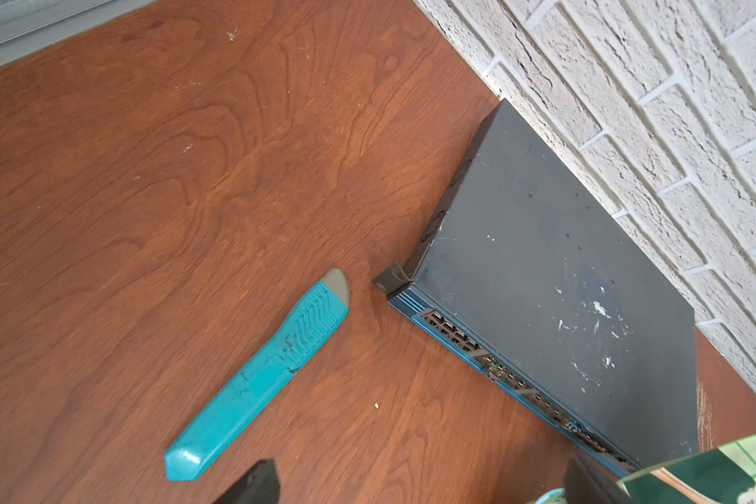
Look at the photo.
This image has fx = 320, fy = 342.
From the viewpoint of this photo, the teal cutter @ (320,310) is 9.7 in away.
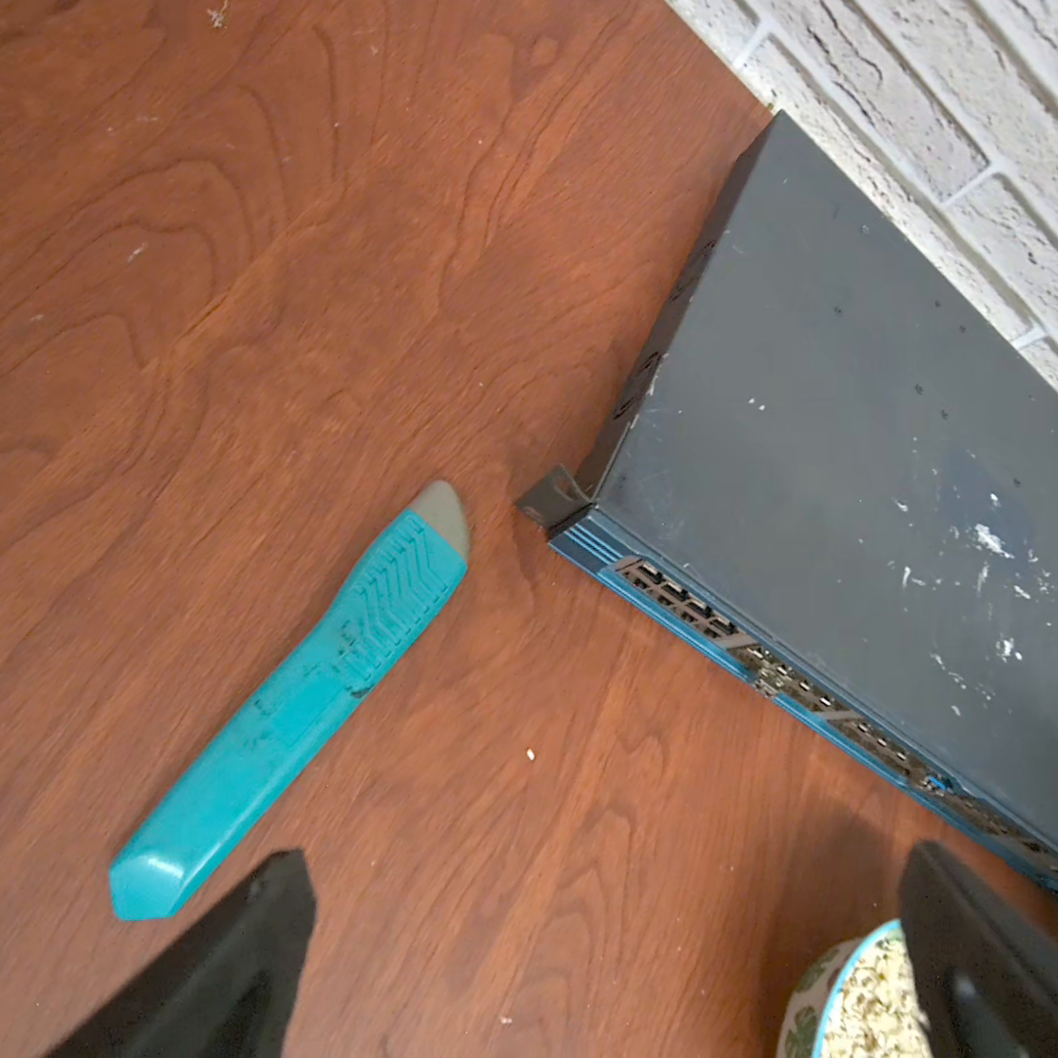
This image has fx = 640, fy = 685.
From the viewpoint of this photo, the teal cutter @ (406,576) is 9.5 in away.
